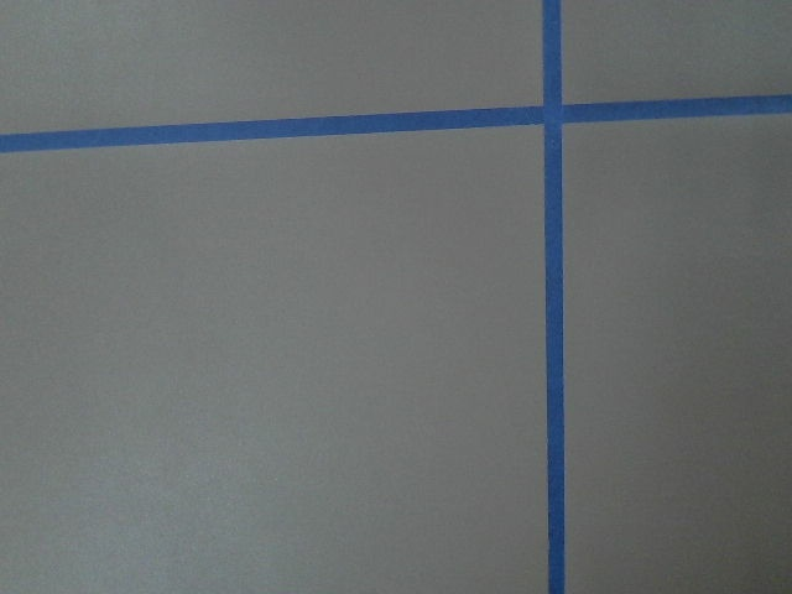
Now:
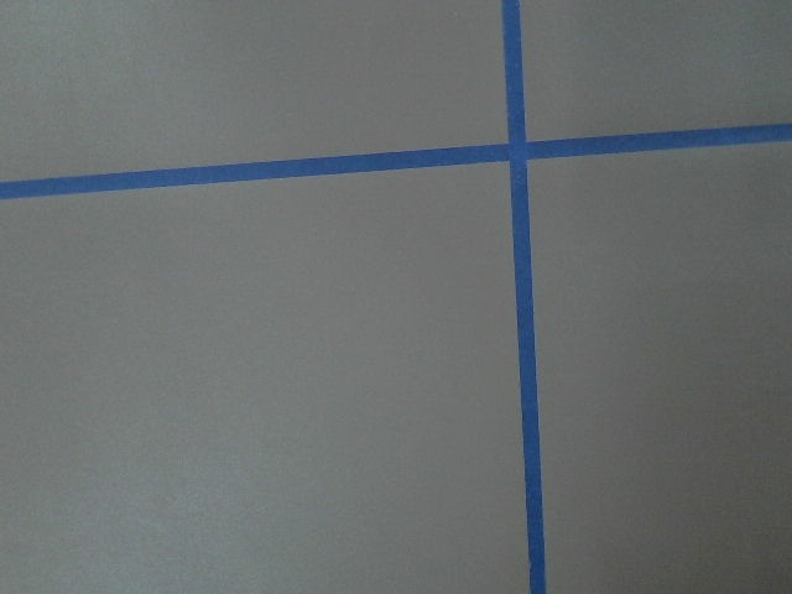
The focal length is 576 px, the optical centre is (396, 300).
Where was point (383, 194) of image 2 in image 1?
[410, 156]
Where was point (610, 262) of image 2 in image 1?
[645, 234]
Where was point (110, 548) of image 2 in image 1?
[118, 517]
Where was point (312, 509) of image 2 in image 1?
[327, 481]
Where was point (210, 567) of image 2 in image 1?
[221, 538]
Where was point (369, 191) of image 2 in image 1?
[396, 152]
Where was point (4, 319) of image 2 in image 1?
[12, 278]
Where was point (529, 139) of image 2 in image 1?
[565, 101]
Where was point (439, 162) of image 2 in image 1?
[470, 124]
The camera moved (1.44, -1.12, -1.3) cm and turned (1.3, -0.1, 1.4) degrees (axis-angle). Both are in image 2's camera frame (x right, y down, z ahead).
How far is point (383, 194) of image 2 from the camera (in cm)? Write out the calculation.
In image 1: (410, 156)
Lens distortion: small
With the camera's turn undone = (410, 156) rotated by (-1.3, 0.1, -1.4) degrees = (408, 169)
Disparity in x = 408 - 383 = 25 px
Pixels from centre = 408 - 396 = 12 px
Depth = (focal length × move right - pixels from centre × move ahead) / disparity = (576 × 1.44 - 12 × (-1.3)) / 25 = (829.44 - (-15.6)) / 25 = 845.04 / 25 = 33.8 cm
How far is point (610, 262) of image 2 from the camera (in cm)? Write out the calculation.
In image 1: (645, 234)
Lens distortion: small
With the camera's turn undone = (645, 234) rotated by (-1.3, 0.1, -1.4) degrees = (644, 241)
Disparity in x = 644 - 610 = 34 px
Pixels from centre = 644 - 396 = 248 px
Depth = (focal length × move right - pixels from centre × move ahead) / disparity = (576 × 1.44 - 248 × (-1.3)) / 34 = (829.44 - (-322.4)) / 34 = 1151.84 / 34 = 33.9 cm
